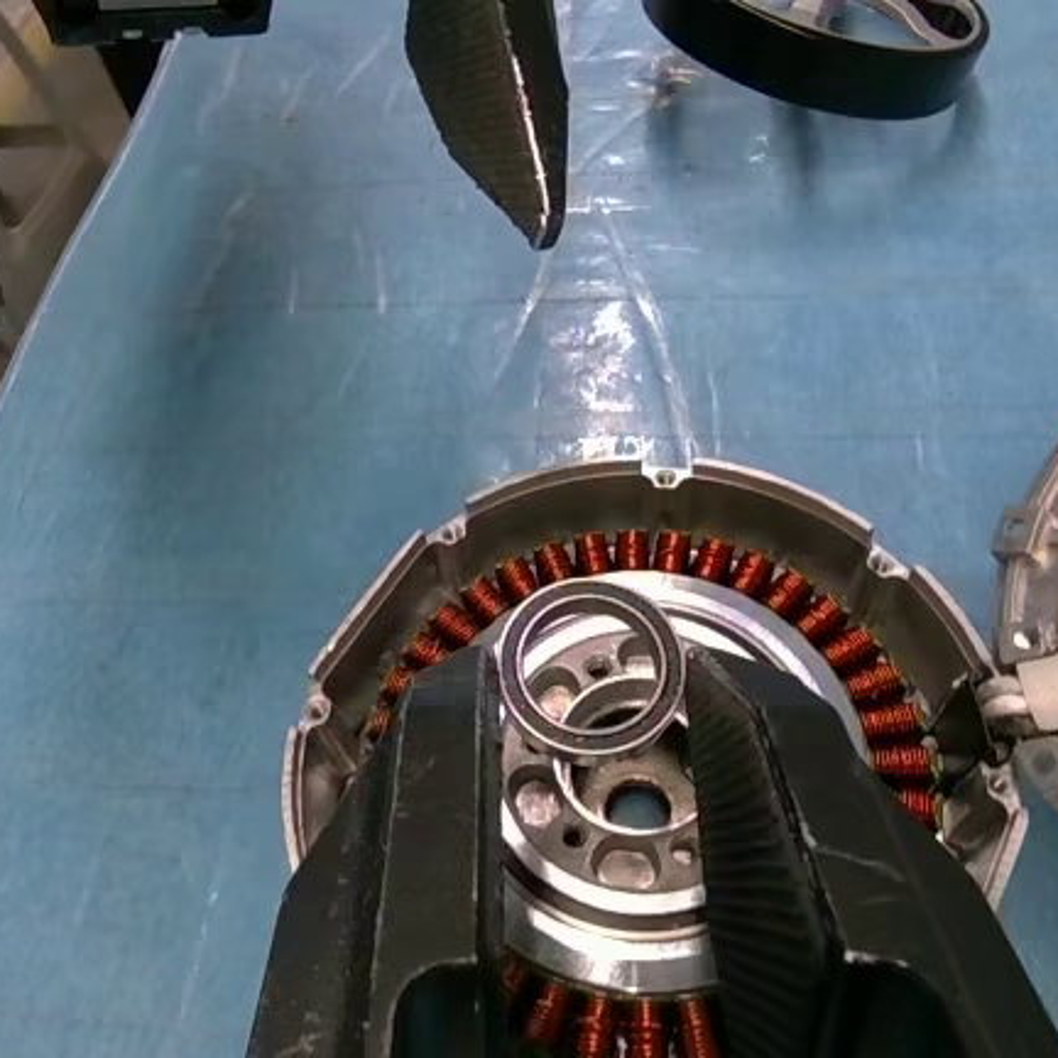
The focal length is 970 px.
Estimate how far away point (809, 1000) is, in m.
0.062
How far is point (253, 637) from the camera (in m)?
0.187
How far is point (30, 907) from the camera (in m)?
0.164
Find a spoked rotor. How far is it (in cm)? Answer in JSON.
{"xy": [814, 37], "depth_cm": 20.8}
